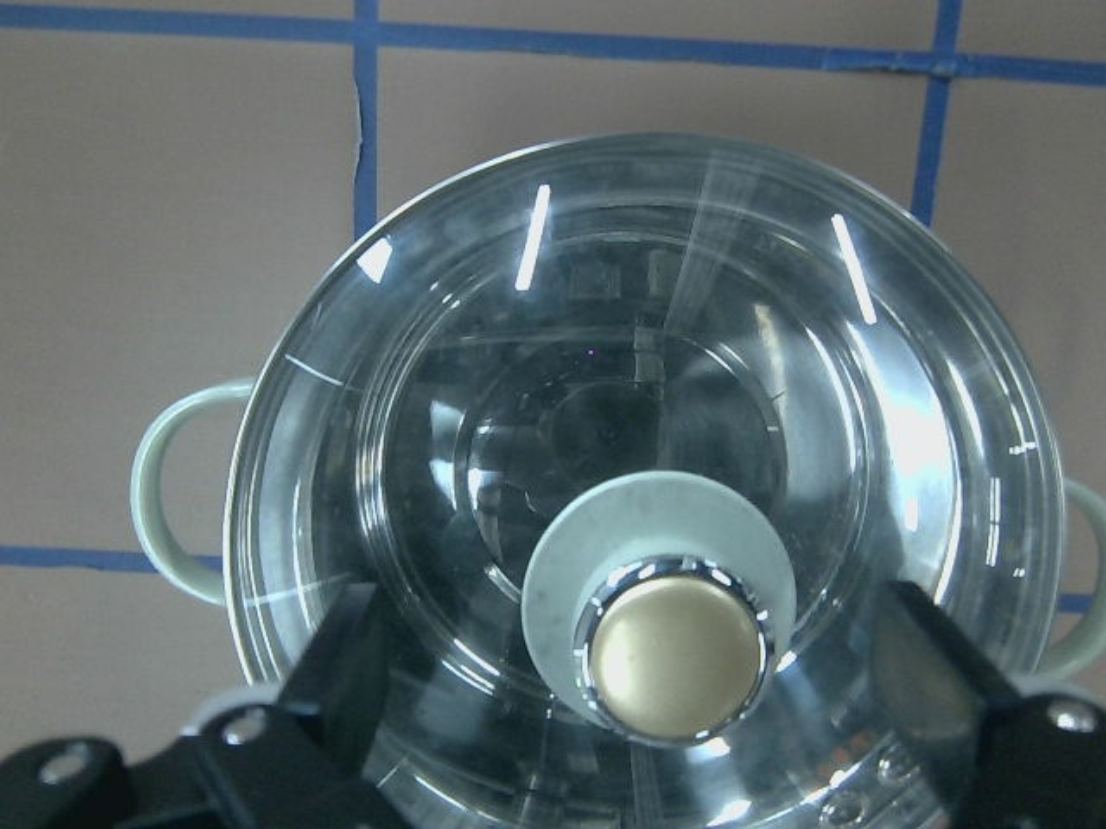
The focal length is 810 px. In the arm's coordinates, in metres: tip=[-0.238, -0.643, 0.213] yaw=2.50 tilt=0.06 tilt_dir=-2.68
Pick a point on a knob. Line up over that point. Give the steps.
Knob: pixel (673, 646)
Spot straight below the gripper: (618, 570)
Offset right in the image: about 0.012 m
Offset up in the image: about -0.016 m
Image right, in the arm's axes = (cos(yaw), sin(yaw)) = (cos(2.50), sin(2.50)) = (-0.801, 0.598)
Image up, in the arm's axes = (-sin(yaw), cos(yaw)) = (-0.598, -0.801)
Move = offset right * image right + offset up * image up = 0.012 * (-0.801, 0.598) + (-0.016) * (-0.598, -0.801) = (0.000, 0.020) m
New position = tip + move = (-0.238, -0.643) + (0.000, 0.020) = (-0.238, -0.623) m
Length of the move = sqrt(0.000^2 + 0.020^2) = 0.02000 m
Lined up before the move (within 0.02 m)? 0.02000 >= 0.02, so no
